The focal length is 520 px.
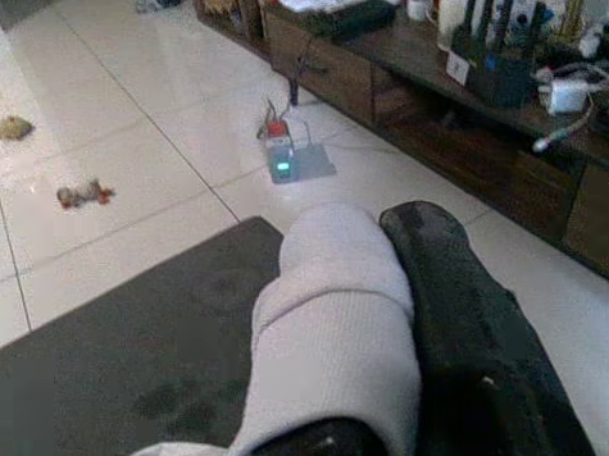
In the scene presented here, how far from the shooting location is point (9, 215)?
136.7cm

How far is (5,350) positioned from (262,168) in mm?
865

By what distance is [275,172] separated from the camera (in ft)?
4.404

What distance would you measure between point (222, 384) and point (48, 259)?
84.2 cm

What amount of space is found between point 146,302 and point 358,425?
642 millimetres

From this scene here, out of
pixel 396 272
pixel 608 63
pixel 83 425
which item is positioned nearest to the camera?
pixel 396 272

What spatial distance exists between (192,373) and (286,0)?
1172 millimetres

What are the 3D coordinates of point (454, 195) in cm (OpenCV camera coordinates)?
(35.7, -7.7, 123.1)

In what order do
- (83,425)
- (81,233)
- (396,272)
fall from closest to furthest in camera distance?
(396,272) → (83,425) → (81,233)

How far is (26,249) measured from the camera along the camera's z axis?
4.132 ft

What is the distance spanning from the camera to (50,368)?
0.615 m

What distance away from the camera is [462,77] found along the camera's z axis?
1.012 m

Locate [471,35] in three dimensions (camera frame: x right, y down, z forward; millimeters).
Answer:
(316, -365, 992)

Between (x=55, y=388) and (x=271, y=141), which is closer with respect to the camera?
(x=55, y=388)

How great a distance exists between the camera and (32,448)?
1.763 ft

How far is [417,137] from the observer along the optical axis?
47.66 inches

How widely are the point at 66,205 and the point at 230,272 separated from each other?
2.843 ft

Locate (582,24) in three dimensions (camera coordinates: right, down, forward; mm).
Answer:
(561, -408, 1055)

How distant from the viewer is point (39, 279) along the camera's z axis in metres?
1.171

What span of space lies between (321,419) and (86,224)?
134.9 centimetres

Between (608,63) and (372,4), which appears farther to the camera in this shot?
(372,4)

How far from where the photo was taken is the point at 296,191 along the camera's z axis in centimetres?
131.3
